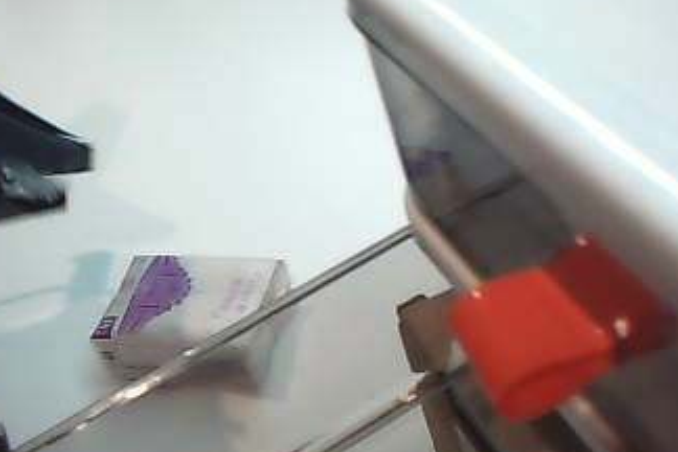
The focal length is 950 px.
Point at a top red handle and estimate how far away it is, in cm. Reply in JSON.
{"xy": [538, 331], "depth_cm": 11.6}
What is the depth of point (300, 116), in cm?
54.3
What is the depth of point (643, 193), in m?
0.092
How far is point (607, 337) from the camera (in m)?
0.112
